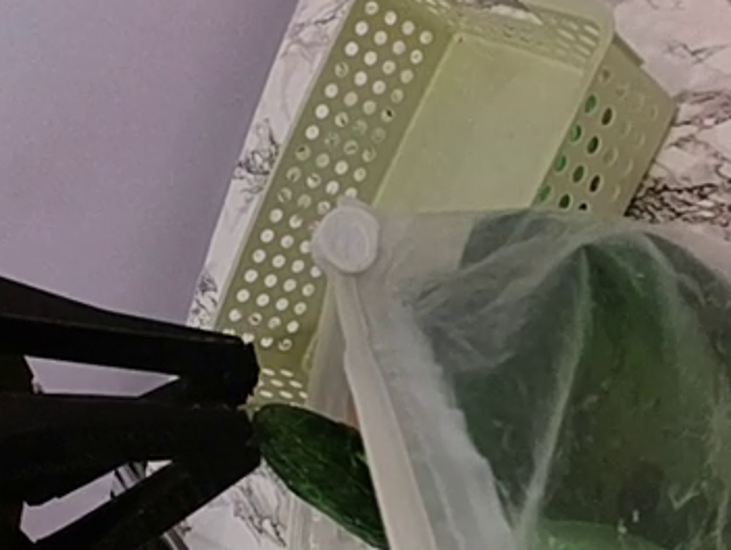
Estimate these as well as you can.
Query: Is the spot at (26, 428) nearer the camera than the spot at (211, 540), or is it the reverse? Use a full sentence.
Result: The spot at (26, 428) and the spot at (211, 540) differ in depth, and the closer of them is the spot at (26, 428).
Query: Which is the far one, the spot at (625, 21) or the spot at (15, 157)? Use a full sentence.
Result: Comparing how far the spot at (625, 21) and the spot at (15, 157) are from the camera, the farther is the spot at (15, 157).
Query: what is distance of the spot at (694, 84) to the camera
Roughly is fine. Use a full sentence.
Result: From where the picture was taken, the spot at (694, 84) is about 335 millimeters away.
Query: How far are the spot at (67, 190) and the spot at (26, 428) from each other? Roughly is fine. Use a full sentence.
Result: The spot at (67, 190) and the spot at (26, 428) are 618 millimeters apart.
Query: The spot at (182, 134) — depth? Roughly is fine. Use a full sentence.
Result: The spot at (182, 134) lies at roughly 733 millimeters from the camera.
